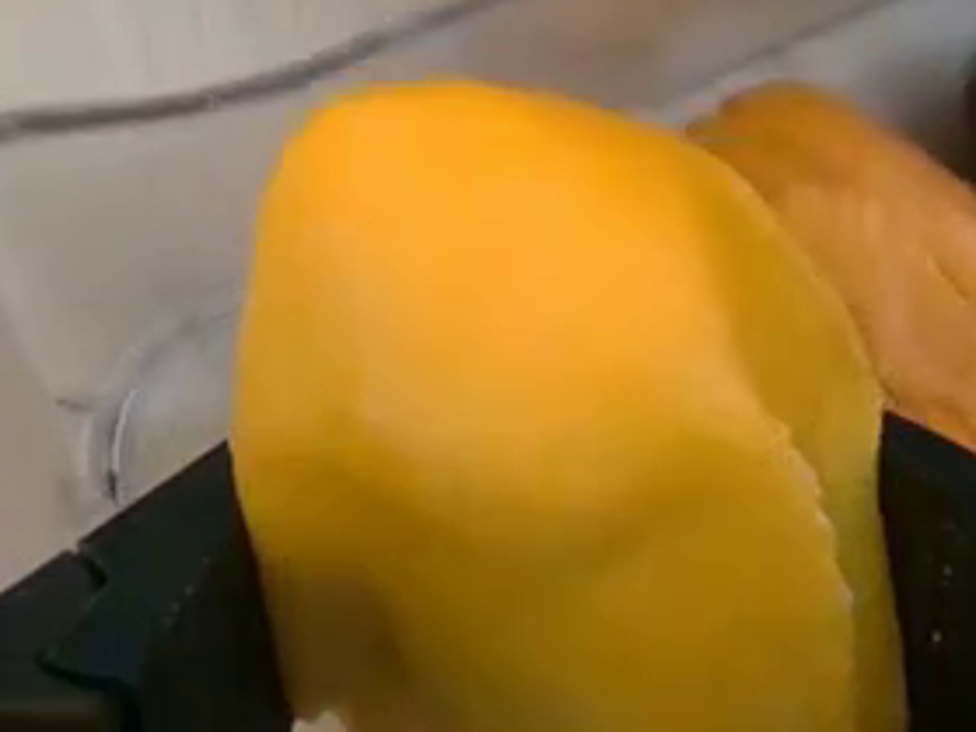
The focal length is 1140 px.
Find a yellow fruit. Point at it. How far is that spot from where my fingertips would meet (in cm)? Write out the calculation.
Where the fingertips would meet: at (584, 451), depth ≈ 10.9 cm
Yellow fruit: at (561, 408), depth ≈ 7.8 cm
Forward = object depth - fingertip depth = 7.8 - 10.9 = -3.1 cm
Right of the fingertips ≈ -0.5 cm
Down from the fingertips ≈ -0.8 cm
Total distance = √(forward² + right² + down²) = √((-3.1)² + (-0.5)² + (-0.8)²) = 3.2 cm
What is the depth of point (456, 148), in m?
0.09
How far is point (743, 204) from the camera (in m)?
0.09
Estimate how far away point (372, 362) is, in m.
0.08
